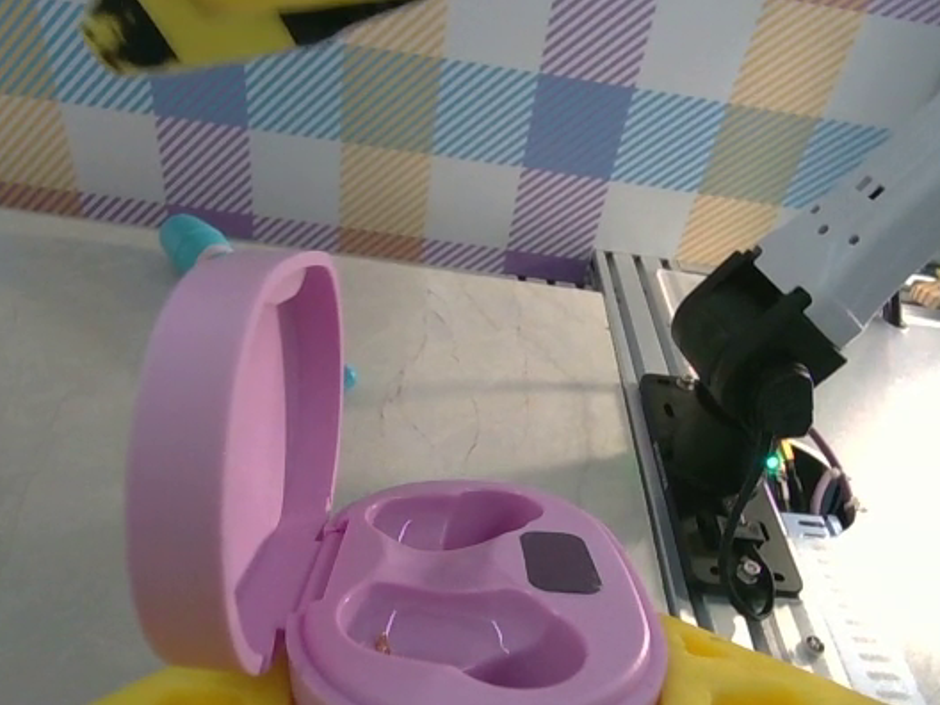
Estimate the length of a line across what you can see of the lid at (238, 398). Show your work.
Physical size ≈ 4.1 cm
Edge pixels: (210, 666), (254, 253)
Apparent size = sqrt((254 - 210)^2 + (666 - 253)^2) = 415 px
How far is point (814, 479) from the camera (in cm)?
50.1
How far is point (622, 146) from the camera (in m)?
0.662
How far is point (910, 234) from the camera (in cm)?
34.8
